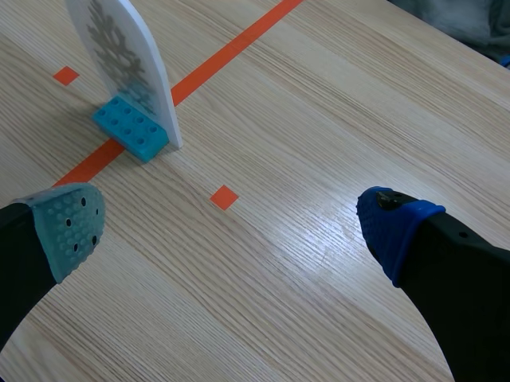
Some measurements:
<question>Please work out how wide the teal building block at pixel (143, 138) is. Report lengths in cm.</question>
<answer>3.4 centimetres</answer>
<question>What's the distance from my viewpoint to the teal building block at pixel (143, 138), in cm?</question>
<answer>28.5 centimetres</answer>
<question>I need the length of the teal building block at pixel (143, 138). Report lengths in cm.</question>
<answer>6.7 centimetres</answer>
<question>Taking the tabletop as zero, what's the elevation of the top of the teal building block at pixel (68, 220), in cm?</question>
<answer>19.6 centimetres</answer>
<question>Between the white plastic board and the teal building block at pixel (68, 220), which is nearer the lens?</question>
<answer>the teal building block</answer>
